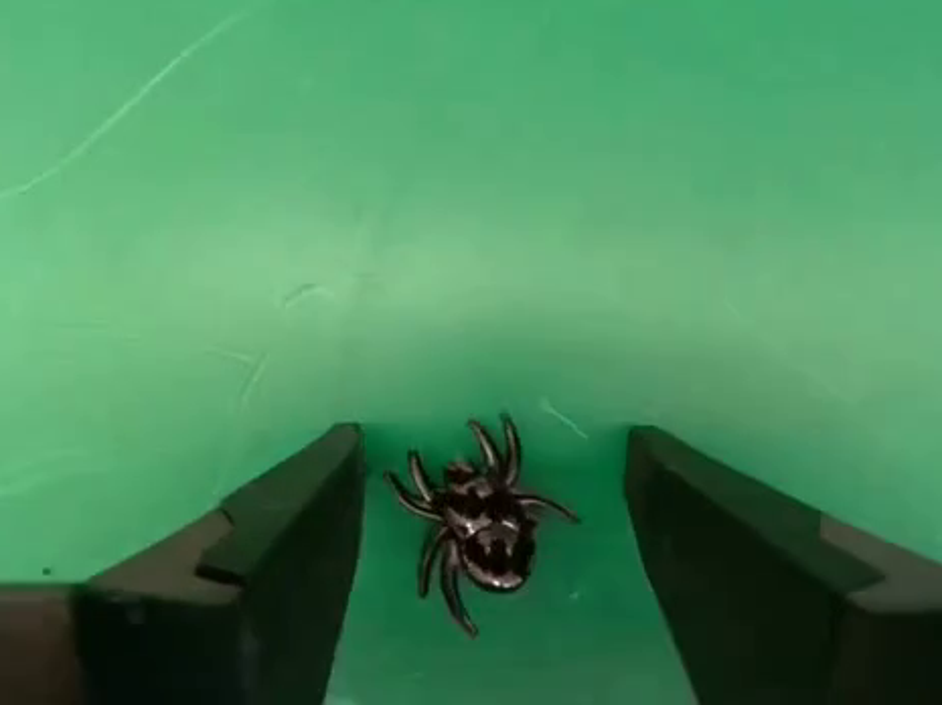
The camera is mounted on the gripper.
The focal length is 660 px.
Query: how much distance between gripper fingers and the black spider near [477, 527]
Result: 1.3cm
